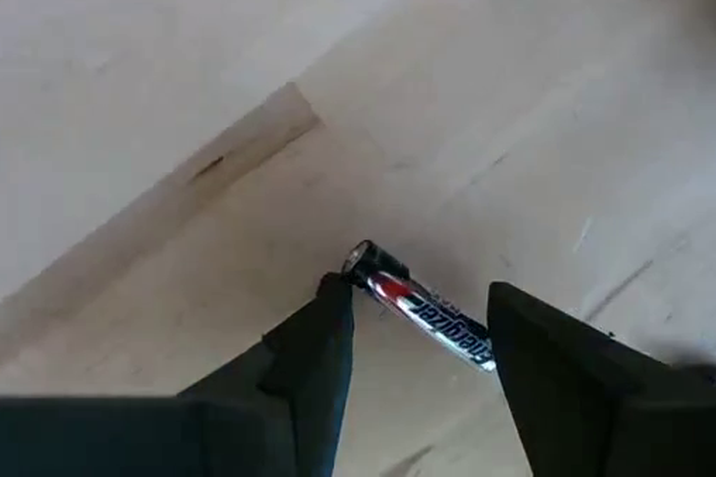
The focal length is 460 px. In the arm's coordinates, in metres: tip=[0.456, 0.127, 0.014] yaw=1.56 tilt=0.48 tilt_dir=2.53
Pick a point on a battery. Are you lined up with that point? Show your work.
Battery: at (422, 308)
Where the gripper would land: (424, 306)
Offset right in the image ≈ -0.005 m
Offset up in the image ≈ 0.001 m
Image right, in the arm's axes = (cos(yaw), sin(yaw)) = (cos(1.56), sin(1.56)) = (0.011, 1.000)
Image up, in the arm's axes = (-sin(yaw), cos(yaw)) = (-1.000, 0.011)
Move = offset right × image right + offset up × image up = -0.005 × (0.011, 1.000) + 0.001 × (-1.000, 0.011) = (-0.001, -0.005) m
Goal = tip + move = (0.456, 0.127) + (-0.001, -0.005) = (0.455, 0.122) m
Distance to move = √((-0.001)² + (-0.005)²) = 0.005 m
Lined up (within 0.02 m)? 0.005 < 0.02, so yes
